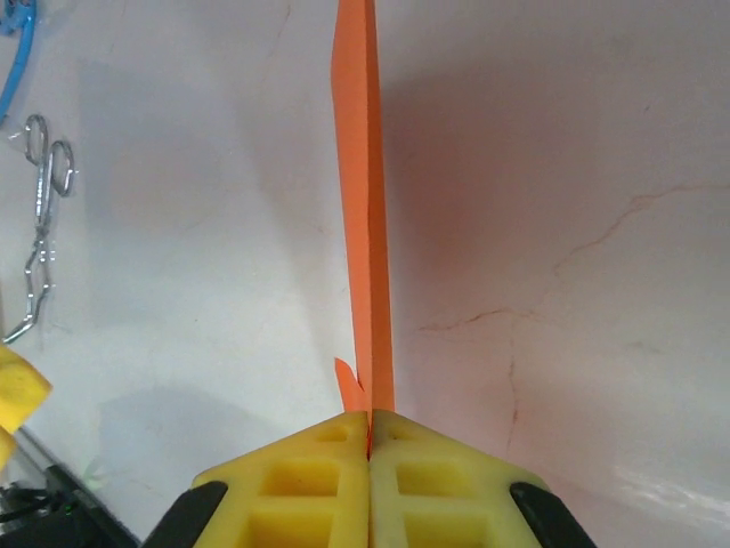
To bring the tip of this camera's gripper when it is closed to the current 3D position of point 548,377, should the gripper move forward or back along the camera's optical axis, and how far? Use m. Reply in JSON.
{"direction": "forward", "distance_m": 0.045}

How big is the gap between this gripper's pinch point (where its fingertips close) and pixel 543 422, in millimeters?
75

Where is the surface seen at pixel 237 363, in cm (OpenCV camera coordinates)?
(-6.9, 4.9, 24.6)

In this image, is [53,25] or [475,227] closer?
[475,227]

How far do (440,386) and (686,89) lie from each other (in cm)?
11.5

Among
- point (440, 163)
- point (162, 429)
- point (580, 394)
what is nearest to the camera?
point (580, 394)

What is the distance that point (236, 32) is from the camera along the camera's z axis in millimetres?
220

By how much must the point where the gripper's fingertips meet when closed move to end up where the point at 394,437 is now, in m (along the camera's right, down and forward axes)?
(0.004, -0.004, -0.014)

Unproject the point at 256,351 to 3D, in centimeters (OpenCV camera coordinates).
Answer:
(-5.6, 4.0, 23.4)

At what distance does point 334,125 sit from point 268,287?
0.280 feet

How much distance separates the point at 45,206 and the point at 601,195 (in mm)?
466

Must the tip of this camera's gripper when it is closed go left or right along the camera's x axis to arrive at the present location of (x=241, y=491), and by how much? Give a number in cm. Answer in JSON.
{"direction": "left", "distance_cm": 1.8}

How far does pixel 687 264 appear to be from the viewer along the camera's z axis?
114 mm

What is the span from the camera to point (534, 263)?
139mm

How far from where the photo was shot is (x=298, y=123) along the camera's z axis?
0.20 m

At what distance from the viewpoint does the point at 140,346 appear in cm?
32.2

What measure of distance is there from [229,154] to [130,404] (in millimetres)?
226

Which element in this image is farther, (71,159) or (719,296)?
(71,159)

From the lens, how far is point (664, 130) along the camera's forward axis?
0.11 m

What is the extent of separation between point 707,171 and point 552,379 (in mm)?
70

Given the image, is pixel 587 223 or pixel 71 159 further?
pixel 71 159

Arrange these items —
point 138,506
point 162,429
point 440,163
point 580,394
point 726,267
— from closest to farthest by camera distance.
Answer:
point 726,267
point 580,394
point 440,163
point 162,429
point 138,506

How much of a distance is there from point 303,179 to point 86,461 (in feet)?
1.30

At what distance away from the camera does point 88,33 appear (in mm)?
329

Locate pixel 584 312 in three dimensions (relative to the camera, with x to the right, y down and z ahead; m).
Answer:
(0.065, 0.011, 0.131)

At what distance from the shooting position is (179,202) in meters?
0.27

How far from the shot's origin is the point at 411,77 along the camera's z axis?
0.525 ft
